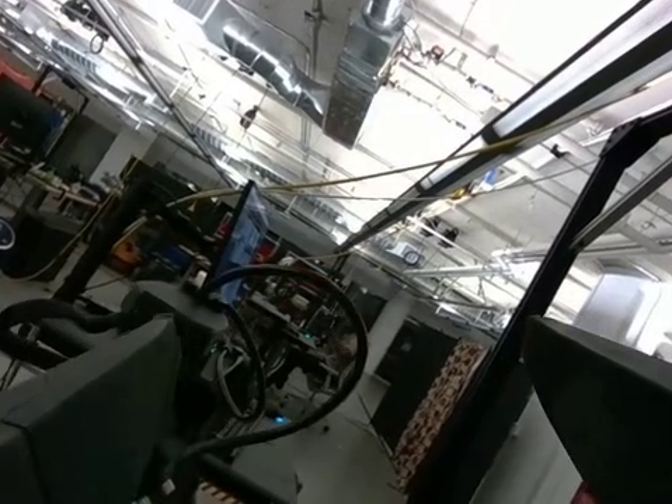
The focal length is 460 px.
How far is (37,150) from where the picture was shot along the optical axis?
3.553m

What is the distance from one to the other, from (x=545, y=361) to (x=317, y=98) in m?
4.052

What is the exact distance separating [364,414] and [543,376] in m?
5.862

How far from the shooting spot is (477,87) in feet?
10.038

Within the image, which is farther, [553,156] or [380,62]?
[553,156]

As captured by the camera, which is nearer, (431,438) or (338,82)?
(338,82)

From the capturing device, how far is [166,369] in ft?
0.312

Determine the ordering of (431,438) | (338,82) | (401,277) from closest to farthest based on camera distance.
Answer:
(338,82) < (431,438) < (401,277)

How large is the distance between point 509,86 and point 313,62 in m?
1.641

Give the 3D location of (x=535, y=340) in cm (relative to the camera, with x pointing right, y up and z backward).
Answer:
(4.5, -2.0, -10.5)

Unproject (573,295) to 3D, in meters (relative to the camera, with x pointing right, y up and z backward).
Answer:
(2.370, -0.437, -4.649)

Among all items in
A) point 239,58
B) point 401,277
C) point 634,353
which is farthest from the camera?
point 401,277

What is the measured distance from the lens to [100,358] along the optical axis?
0.078m

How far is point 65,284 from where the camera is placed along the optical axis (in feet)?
3.508

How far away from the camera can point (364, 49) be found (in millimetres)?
2779

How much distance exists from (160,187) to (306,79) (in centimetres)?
303.6

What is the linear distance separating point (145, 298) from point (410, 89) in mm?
3448

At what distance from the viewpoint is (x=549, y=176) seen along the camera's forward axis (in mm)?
3502

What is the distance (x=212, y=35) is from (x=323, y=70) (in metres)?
0.943

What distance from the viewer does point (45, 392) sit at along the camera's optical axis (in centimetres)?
6.5

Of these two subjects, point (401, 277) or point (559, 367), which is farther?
point (401, 277)

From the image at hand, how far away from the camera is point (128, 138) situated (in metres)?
4.803

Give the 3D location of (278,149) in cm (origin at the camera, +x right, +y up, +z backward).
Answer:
(-66.0, 116.2, -515.0)
